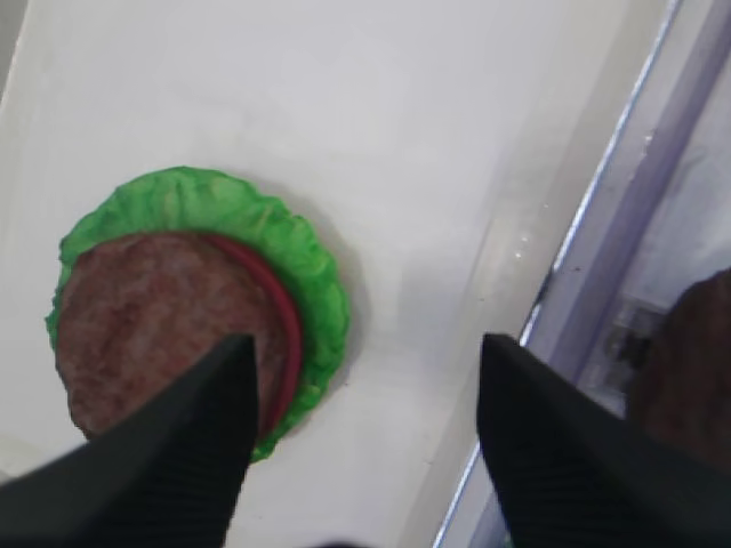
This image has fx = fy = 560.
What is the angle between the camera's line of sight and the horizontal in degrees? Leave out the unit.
77

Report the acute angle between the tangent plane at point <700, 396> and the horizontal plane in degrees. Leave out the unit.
79

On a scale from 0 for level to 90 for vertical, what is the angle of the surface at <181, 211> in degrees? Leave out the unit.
5

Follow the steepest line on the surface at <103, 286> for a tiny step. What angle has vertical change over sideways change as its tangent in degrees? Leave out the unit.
8

